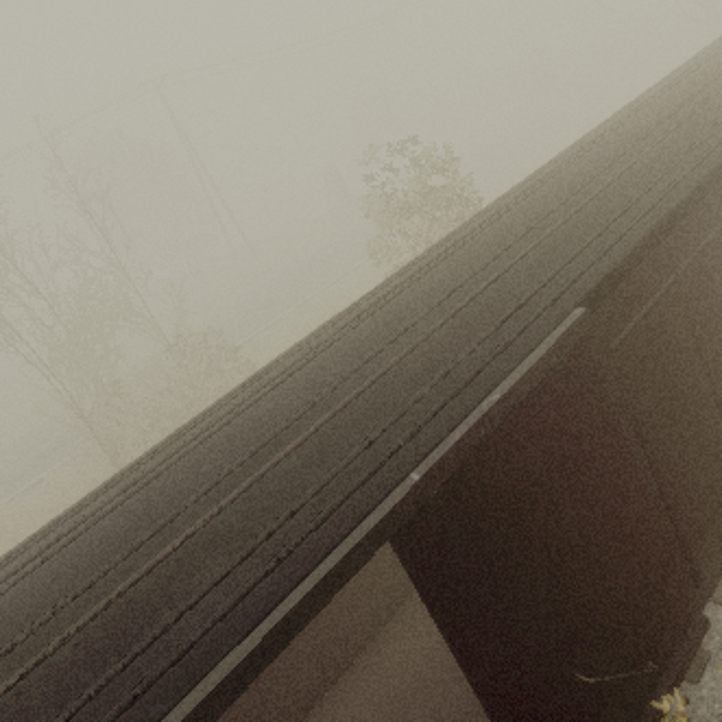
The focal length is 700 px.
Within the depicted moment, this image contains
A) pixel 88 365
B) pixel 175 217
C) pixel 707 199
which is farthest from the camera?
pixel 175 217

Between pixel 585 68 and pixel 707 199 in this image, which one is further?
pixel 585 68

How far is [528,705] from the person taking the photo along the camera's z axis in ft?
17.7

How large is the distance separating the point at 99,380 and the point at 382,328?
610 inches

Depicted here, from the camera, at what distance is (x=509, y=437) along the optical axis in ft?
17.0

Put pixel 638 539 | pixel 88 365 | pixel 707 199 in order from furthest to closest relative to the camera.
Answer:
pixel 88 365 > pixel 707 199 > pixel 638 539

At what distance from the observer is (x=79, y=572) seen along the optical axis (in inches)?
199

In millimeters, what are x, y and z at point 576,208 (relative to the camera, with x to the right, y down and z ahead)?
(2302, -1631, 7034)

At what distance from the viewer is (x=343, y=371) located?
6012 millimetres

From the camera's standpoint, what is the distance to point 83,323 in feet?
66.0

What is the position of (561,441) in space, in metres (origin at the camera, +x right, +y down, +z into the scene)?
(1.63, 0.63, 5.53)

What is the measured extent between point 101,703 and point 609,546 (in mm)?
3955

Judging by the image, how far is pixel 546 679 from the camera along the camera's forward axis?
18.1ft

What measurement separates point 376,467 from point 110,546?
1.93m

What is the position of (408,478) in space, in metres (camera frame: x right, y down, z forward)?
(0.34, 0.73, 4.58)

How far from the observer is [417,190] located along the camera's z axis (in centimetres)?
1697

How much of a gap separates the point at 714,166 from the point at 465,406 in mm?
4238

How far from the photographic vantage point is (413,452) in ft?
15.6

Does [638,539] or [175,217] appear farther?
[175,217]

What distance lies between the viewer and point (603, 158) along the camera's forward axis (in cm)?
820

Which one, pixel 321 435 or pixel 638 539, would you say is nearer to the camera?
pixel 321 435
